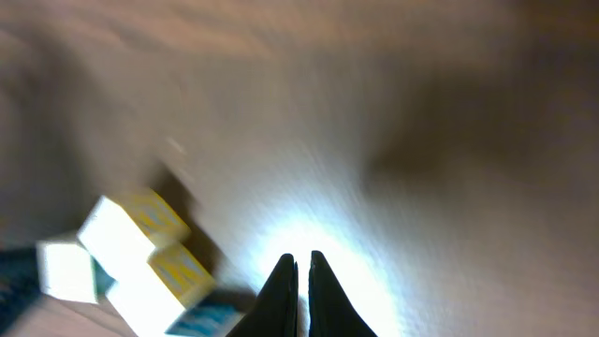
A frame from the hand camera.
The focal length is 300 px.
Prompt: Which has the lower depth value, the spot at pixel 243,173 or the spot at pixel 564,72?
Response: spot at pixel 564,72

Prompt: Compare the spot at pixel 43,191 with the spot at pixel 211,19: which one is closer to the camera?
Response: spot at pixel 211,19

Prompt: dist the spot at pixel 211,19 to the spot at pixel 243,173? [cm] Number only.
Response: 8.2

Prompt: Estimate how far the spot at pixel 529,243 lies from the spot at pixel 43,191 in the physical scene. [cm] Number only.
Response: 27.6

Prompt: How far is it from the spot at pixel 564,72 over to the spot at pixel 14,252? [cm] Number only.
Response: 28.3

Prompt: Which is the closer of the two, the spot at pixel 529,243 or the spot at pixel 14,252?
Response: spot at pixel 529,243

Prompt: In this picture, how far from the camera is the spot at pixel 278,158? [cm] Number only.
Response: 15.2

